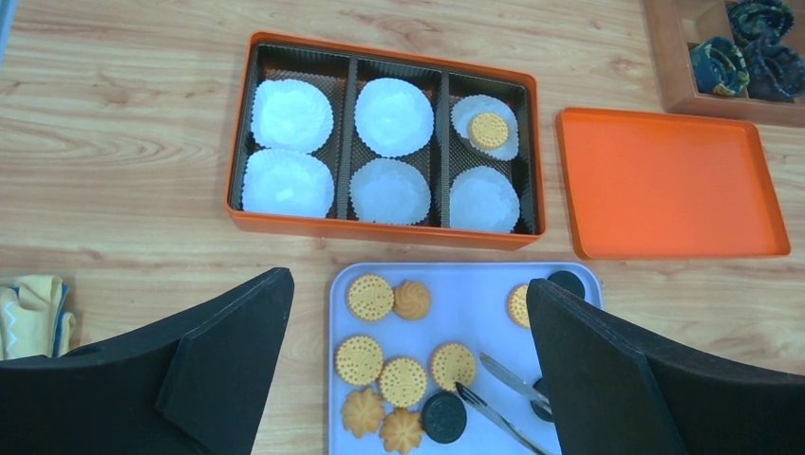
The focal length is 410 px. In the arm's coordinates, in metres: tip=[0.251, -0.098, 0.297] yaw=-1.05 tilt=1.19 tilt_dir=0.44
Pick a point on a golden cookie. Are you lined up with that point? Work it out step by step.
Golden cookie: pixel (359, 353)
Going straight down, the gripper lands at: (351, 332)
Error right in the image ≈ 0.008 m
Error up in the image ≈ -0.020 m
Image right, in the arm's axes = (cos(yaw), sin(yaw)) = (cos(-1.05), sin(-1.05)) = (0.498, -0.867)
Image up, in the arm's axes = (-sin(yaw), cos(yaw)) = (0.867, 0.498)
Move = error right · image right + error up · image up = 0.008 · (0.498, -0.867) + (-0.020) · (0.867, 0.498) = (-0.013, -0.017) m
New position = tip + move = (0.251, -0.098) + (-0.013, -0.017) = (0.238, -0.115) m
Length of the move = √((-0.013)² + (-0.017)²) = 0.021 m
Lined up (within 0.02 m)? 0.021 ≥ 0.02, so no
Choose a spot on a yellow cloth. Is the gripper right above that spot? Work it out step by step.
Yellow cloth: pixel (31, 317)
Going straight down, the gripper lands at: (351, 332)
Error right in the image ≈ -0.261 m
Error up in the image ≈ 0.000 m
Image right, in the arm's axes = (cos(yaw), sin(yaw)) = (cos(-1.05), sin(-1.05)) = (0.498, -0.867)
Image up, in the arm's axes = (-sin(yaw), cos(yaw)) = (0.867, 0.498)
Move = error right · image right + error up · image up = -0.261 · (0.498, -0.867) + 0.000 · (0.867, 0.498) = (-0.130, 0.226) m
New position = tip + move = (0.251, -0.098) + (-0.130, 0.226) = (0.121, 0.128) m
Length of the move = √((-0.130)² + 0.226²) = 0.261 m
Lined up (within 0.02 m)? 0.261 ≥ 0.02, so no
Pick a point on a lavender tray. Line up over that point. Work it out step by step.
Lavender tray: pixel (471, 286)
Going straight down, the gripper lands at: (351, 332)
Error right in the image ≈ 0.127 m
Error up in the image ≈ 0.054 m
Image right, in the arm's axes = (cos(yaw), sin(yaw)) = (cos(-1.05), sin(-1.05)) = (0.498, -0.867)
Image up, in the arm's axes = (-sin(yaw), cos(yaw)) = (0.867, 0.498)
Move = error right · image right + error up · image up = 0.127 · (0.498, -0.867) + 0.054 · (0.867, 0.498) = (0.110, -0.083) m
New position = tip + move = (0.251, -0.098) + (0.110, -0.083) = (0.361, -0.181) m
Length of the move = √(0.110² + (-0.083)²) = 0.138 m
Lined up to begin with (within 0.02 m)? 0.138 ≥ 0.02, so no
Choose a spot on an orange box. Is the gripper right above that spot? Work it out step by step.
Orange box: pixel (336, 65)
Going straight down, the gripper lands at: (351, 332)
Error right in the image ≈ -0.038 m
Error up in the image ≈ 0.285 m
Image right, in the arm's axes = (cos(yaw), sin(yaw)) = (cos(-1.05), sin(-1.05)) = (0.498, -0.867)
Image up, in the arm's axes = (-sin(yaw), cos(yaw)) = (0.867, 0.498)
Move = error right · image right + error up · image up = -0.038 · (0.498, -0.867) + 0.285 · (0.867, 0.498) = (0.228, 0.175) m
New position = tip + move = (0.251, -0.098) + (0.228, 0.175) = (0.479, 0.077) m
Length of the move = √(0.228² + 0.175²) = 0.287 m
Lined up (within 0.02 m)? 0.287 ≥ 0.02, so no
